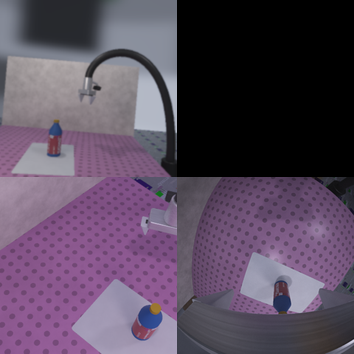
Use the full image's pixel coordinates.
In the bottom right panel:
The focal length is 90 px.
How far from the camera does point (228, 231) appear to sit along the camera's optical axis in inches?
13.78

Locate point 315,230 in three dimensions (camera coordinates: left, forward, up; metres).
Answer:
(-0.208, 0.297, 0.152)

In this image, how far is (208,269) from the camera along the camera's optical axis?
17.32 inches

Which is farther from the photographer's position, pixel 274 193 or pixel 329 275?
pixel 329 275

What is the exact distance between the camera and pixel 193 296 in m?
1.071

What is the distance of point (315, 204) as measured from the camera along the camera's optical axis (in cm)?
25.6

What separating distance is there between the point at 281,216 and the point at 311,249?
19.1 centimetres

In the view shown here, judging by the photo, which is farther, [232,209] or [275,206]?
[232,209]

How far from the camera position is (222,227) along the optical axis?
1.139 ft

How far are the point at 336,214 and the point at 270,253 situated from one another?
37.5cm

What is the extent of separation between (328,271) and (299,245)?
21.0cm

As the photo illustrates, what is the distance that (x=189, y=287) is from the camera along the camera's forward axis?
1.620 ft

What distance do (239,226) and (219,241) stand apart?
0.424ft

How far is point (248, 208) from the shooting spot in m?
0.305

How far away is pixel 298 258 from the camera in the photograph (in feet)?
1.153

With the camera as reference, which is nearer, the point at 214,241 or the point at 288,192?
the point at 288,192

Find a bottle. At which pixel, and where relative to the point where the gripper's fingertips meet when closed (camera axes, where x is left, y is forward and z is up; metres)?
(282, 297), offset (-0.044, 0.187, -0.080)

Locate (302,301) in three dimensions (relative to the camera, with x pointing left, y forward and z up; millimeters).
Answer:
(-212, 431, -213)
